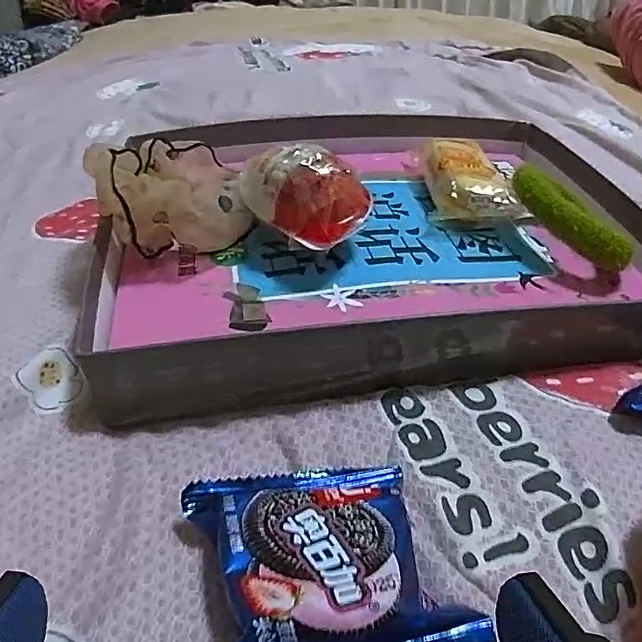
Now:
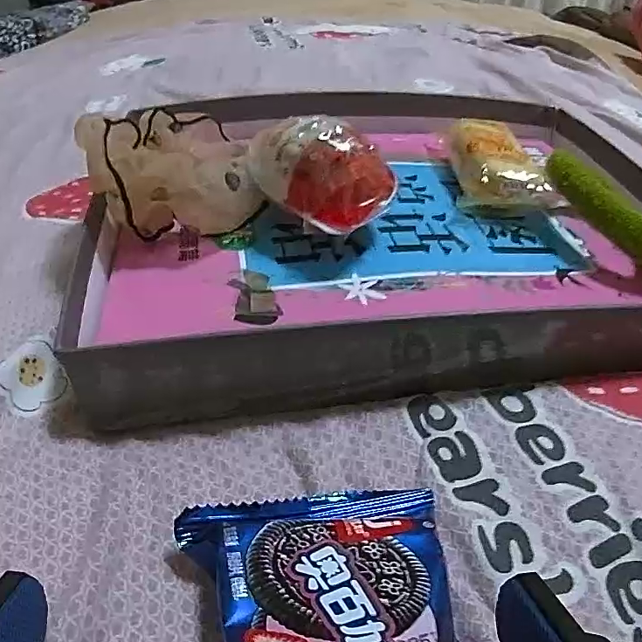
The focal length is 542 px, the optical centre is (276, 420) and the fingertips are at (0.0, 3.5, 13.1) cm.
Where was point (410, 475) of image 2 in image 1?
[383, 456]
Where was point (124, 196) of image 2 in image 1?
[129, 218]
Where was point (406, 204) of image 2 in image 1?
[383, 220]
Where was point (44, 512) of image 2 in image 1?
[67, 493]
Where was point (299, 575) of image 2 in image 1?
[285, 532]
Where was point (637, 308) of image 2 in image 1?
[594, 307]
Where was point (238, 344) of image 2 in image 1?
[233, 347]
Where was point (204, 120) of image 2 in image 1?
[198, 146]
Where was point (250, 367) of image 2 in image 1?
[244, 366]
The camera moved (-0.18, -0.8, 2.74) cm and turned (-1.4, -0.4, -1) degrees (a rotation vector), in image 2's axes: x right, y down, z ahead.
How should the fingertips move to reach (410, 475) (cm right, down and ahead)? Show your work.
Same point in image 1: (383, 456)
Lens distortion: small
Corrected for the turn = (383, 456) rotated by (1.4, 0.4, 1) degrees = (386, 445)
Shift in y = 445 - 475 = -30 px
Pixels from centre = 445 - 420 = 25 px
Depth = (focal length * move down - pixels from centre * move ahead) / shift = (542 * (-0.8) - 25 * 2.74) / (-30) = (-433.6 - 68.5) / (-30) = -502.1 / (-30) = 16.7 cm
Right of the camera: about 4.3 cm
Down from the camera: about 1.7 cm
Offset = (right, down, depth) - fingertips = (4.3, 1.7, 16.7) - (0.0, 3.5, 13.1) = (4.3, -1.8, 3.6) cm
Between the fingers? no
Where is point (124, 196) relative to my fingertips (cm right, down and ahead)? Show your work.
Same point in image 1: (129, 218)
Lens distortion: too large to triangulate
Estimated depth: about 20.3 cm
Right of the camera: about -6.3 cm
Down from the camera: about -9.2 cm
Offset = (right, down, depth) - fingertips = (-6.3, -9.2, 20.3) - (0.0, 3.5, 13.1) = (-6.3, -12.7, 7.2) cm
Between the fingers? no
